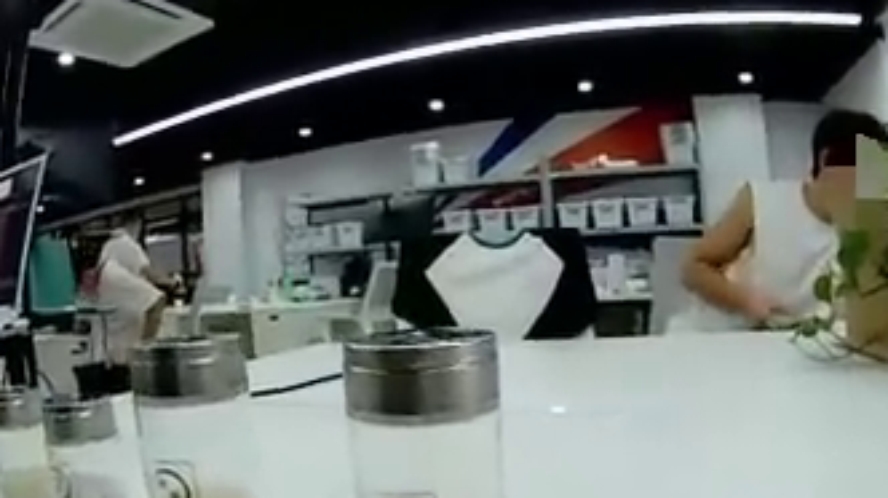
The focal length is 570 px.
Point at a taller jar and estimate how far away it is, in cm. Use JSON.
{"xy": [423, 394], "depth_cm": 17.3}
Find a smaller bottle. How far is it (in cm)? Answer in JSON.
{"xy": [94, 467], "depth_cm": 25.6}
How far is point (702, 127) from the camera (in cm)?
465.7
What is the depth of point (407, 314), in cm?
129.3
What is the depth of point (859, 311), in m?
0.657
